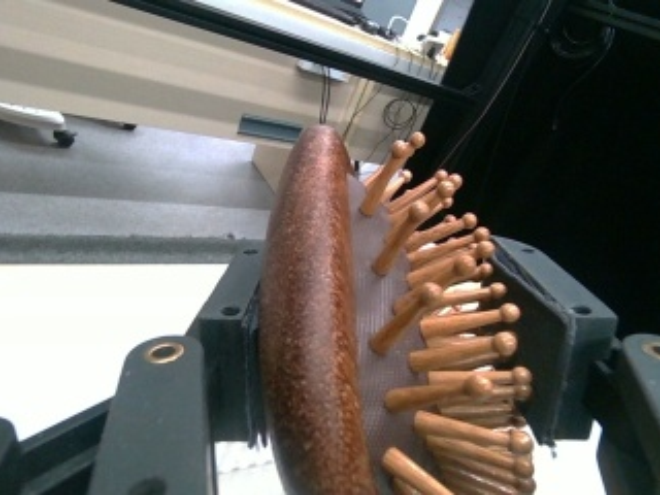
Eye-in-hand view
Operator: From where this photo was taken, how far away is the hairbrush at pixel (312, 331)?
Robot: That's 6.2 centimeters.
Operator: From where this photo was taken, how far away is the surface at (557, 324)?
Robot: That's 7.3 centimeters.
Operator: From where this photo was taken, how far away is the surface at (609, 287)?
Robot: That's 118.7 centimeters.
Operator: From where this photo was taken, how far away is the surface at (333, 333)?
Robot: That's 6.2 centimeters.
